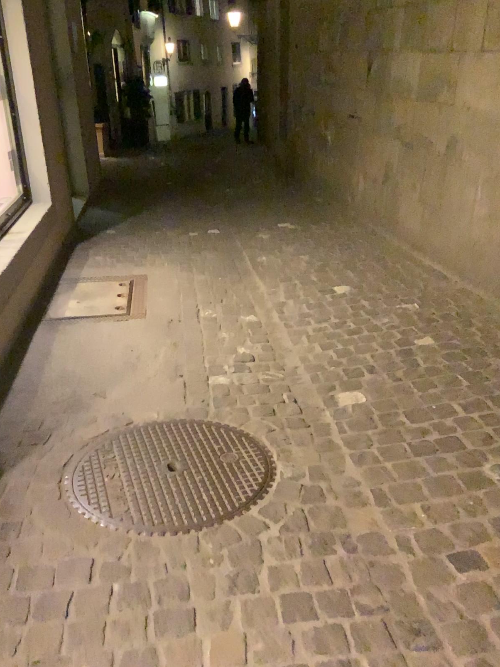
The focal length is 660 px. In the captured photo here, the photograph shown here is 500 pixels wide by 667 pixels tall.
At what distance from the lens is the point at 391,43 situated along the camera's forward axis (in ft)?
16.4

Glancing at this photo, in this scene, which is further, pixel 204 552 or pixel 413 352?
pixel 413 352

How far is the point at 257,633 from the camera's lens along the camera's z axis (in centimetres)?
164

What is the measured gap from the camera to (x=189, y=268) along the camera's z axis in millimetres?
4523

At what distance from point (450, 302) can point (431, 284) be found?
0.35 meters

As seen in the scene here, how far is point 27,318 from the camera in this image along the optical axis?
3493 mm

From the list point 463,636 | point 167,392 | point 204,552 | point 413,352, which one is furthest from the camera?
point 413,352

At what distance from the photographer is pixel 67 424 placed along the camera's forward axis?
2627 millimetres

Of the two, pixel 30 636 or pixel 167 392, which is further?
pixel 167 392

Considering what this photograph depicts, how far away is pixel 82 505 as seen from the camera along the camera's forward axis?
2.13 metres

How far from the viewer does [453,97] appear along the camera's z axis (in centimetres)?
404

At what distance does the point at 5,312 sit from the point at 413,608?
2246mm

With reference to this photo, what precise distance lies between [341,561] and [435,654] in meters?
0.38

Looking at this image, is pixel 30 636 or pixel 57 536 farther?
pixel 57 536

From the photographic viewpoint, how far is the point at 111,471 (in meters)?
2.31

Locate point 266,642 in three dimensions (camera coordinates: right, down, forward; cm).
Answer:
(4, 76, 162)

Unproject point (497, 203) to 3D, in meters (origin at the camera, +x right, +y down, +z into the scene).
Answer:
(1.35, -0.71, 3.61)

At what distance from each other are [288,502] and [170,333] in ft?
5.08

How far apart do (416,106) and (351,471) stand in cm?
318

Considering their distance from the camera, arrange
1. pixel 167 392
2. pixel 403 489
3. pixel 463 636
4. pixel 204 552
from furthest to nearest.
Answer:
pixel 167 392 → pixel 403 489 → pixel 204 552 → pixel 463 636

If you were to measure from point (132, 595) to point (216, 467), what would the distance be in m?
0.64

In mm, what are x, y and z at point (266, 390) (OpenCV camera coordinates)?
(73, 246, 2875)

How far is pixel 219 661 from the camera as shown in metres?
1.57
